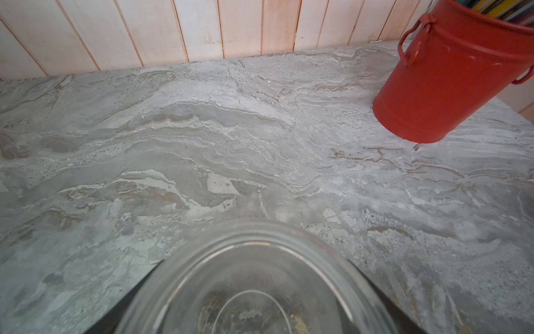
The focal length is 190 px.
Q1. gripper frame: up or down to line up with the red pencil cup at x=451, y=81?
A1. Up.

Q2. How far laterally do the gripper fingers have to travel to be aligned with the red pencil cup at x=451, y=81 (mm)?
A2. Right 180 mm.

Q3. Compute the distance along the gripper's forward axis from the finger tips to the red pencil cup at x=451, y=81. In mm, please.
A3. 126 mm.

